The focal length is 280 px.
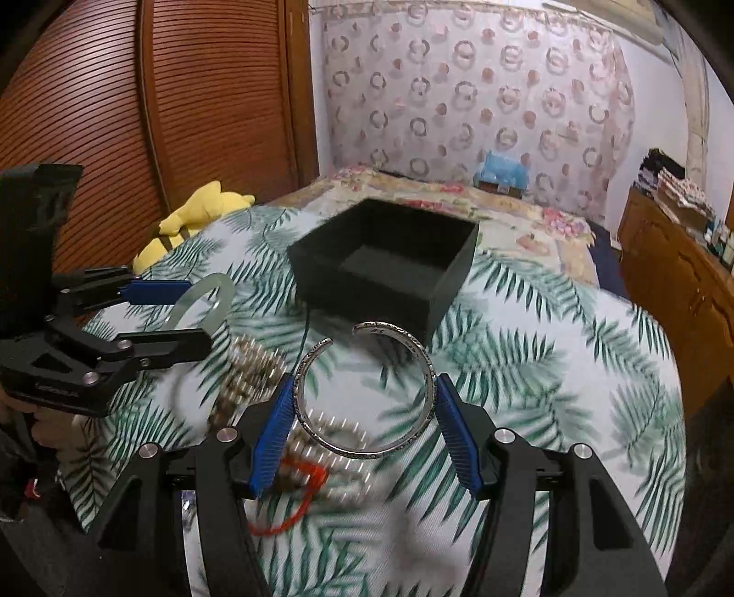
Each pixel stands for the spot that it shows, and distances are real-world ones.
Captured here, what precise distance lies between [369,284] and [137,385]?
231 millimetres

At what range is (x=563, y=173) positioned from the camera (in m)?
1.420

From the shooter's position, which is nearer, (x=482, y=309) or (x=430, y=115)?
(x=482, y=309)

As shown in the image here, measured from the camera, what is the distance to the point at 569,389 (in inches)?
6.77

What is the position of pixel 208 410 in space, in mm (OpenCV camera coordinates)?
(-119, 76, 180)

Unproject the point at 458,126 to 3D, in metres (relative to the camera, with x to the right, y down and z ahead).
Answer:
(0.652, -1.290, 1.613)

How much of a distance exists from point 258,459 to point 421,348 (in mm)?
85

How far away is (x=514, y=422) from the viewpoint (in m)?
0.162

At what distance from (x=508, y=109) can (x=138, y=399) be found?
2.194 meters

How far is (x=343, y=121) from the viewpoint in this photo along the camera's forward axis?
192.3 cm

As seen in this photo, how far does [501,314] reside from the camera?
23.5 centimetres

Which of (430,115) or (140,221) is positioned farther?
(430,115)

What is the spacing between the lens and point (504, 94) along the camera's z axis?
130.9cm

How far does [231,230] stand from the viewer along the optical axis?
1.305ft

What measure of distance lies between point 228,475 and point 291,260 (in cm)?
19.0

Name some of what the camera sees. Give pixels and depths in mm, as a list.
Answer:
- open silver cuff (366, 391): 190 mm

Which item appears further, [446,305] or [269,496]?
[446,305]

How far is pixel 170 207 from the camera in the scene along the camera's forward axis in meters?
0.778
